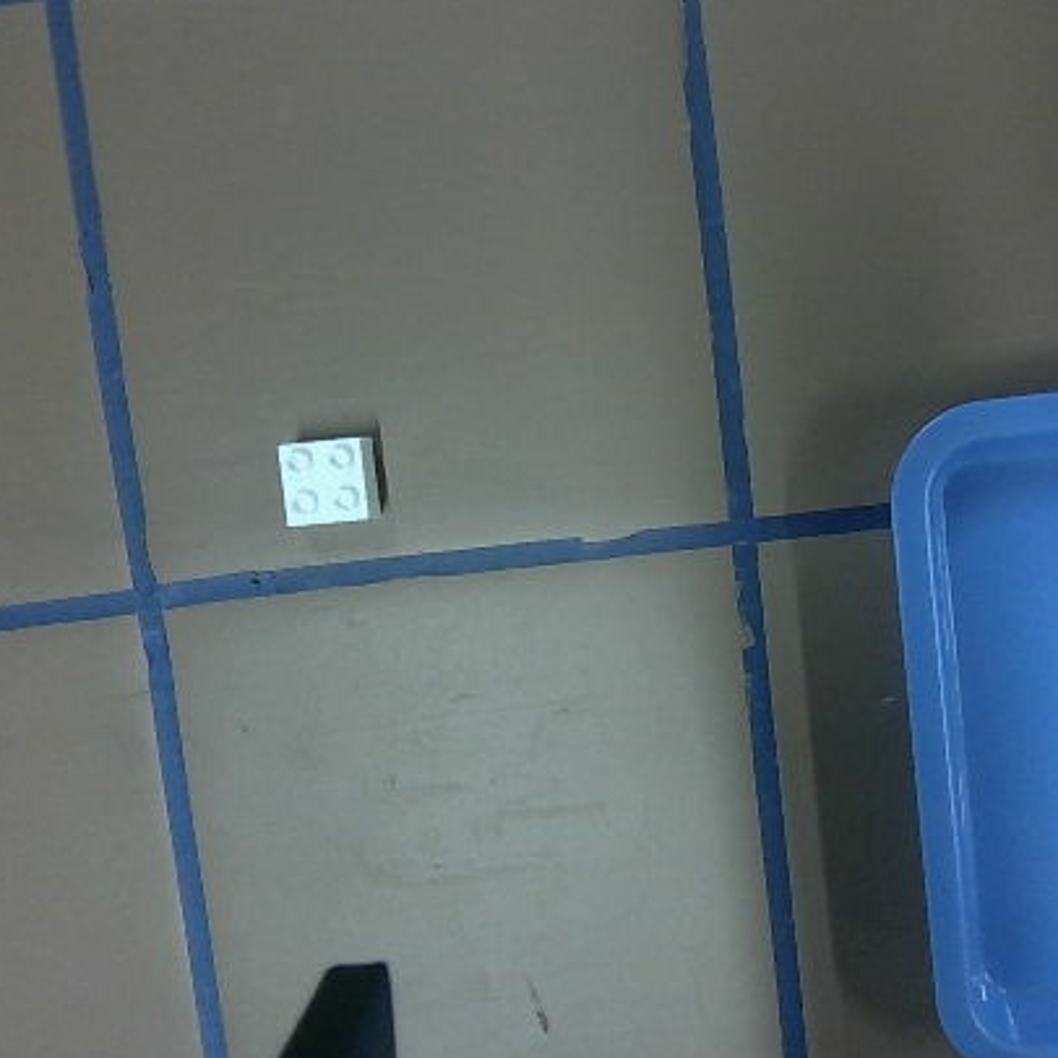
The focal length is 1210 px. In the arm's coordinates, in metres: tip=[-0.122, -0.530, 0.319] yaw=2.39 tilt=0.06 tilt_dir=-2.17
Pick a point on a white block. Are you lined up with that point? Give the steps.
White block: pixel (329, 480)
Where the gripper would land: (704, 649)
Gap right in the picture ≈ -0.143 m
Gap up in the picture ≈ 0.071 m
Picture right, in the arm's axes = (cos(yaw), sin(yaw)) = (cos(2.39), sin(2.39)) = (-0.731, 0.683)
Picture up, in the arm's axes = (-sin(yaw), cos(yaw)) = (-0.683, -0.731)
Move = gap right × picture right + gap up × picture up = -0.143 × (-0.731, 0.683) + 0.071 × (-0.683, -0.731) = (0.056, -0.150) m
Goal = tip + move = (-0.122, -0.530) + (0.056, -0.150) = (-0.066, -0.680) m
Distance to move = √(0.056² + (-0.150)²) = 0.160 m
Lined up (within 0.02 m)? 0.160 ≥ 0.02, so no
